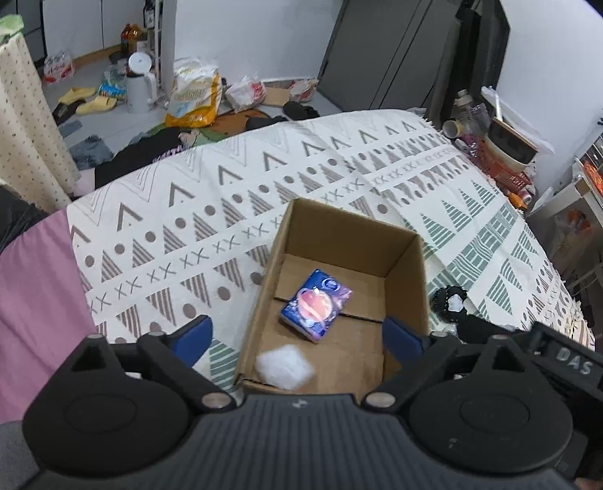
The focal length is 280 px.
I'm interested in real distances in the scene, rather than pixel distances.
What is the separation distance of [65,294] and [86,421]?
0.334 meters

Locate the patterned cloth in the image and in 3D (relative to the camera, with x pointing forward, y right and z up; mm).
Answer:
(210, 210), at (381, -124, 57)

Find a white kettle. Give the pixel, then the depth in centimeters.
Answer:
(138, 84), 97.9 centimeters

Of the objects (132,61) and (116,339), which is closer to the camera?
(116,339)

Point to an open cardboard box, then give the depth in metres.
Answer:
[405,271], 0.315 metres

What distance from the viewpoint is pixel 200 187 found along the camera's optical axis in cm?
39.4

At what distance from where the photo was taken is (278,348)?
0.290 meters

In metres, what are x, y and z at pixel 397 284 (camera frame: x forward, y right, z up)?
(0.326, 0.120, -0.040)

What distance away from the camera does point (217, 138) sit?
1.108 meters

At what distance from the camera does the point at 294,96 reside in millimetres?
1396

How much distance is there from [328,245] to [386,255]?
0.240 ft

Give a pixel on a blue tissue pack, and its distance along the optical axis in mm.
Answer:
[316, 305], 300 mm

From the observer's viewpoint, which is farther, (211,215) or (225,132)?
(225,132)

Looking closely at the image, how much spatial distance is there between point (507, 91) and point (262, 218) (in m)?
1.103

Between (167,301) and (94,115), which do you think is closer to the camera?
(167,301)

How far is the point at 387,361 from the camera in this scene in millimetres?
293

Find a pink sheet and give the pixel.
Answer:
(34, 286)

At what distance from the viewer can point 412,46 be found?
3.231 feet

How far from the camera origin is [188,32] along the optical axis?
86.8 centimetres

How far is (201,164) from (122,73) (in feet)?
4.352

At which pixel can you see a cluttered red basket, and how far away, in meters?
(513,180), 0.605 meters

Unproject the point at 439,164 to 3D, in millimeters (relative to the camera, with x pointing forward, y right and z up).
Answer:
(572, 326, 201)

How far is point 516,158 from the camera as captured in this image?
54.7 centimetres
